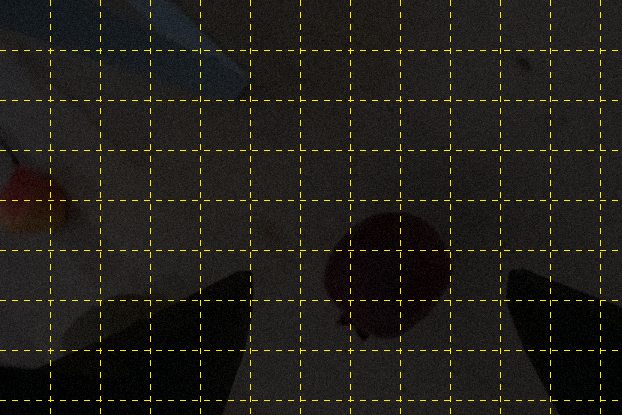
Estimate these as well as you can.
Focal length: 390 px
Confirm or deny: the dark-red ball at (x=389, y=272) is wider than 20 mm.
yes
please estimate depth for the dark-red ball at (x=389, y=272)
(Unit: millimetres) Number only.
135
